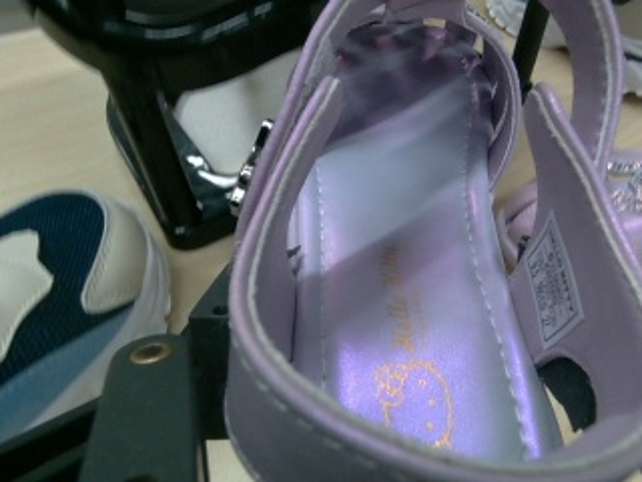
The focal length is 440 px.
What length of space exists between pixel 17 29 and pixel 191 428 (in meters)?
0.472

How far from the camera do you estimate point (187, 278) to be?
0.213 meters

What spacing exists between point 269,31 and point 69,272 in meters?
0.111

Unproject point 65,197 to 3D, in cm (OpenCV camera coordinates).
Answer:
(-10.2, -1.7, 18.4)

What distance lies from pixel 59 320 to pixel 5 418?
0.100 feet

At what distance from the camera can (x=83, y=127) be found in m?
0.300

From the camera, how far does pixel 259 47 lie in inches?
6.31

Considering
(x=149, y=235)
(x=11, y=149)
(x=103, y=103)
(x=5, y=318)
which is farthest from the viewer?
(x=103, y=103)

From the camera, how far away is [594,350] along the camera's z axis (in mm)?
60

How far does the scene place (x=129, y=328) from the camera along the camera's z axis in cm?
17.0

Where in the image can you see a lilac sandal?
[416, 302]

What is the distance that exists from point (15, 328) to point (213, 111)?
20.8cm

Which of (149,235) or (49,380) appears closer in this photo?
(49,380)

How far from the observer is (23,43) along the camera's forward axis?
381 mm

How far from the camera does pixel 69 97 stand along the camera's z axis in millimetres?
325

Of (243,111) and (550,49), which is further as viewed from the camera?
(550,49)

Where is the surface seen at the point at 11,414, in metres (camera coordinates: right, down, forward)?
(-0.091, 0.051, 0.137)

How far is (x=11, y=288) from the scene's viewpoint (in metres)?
0.148
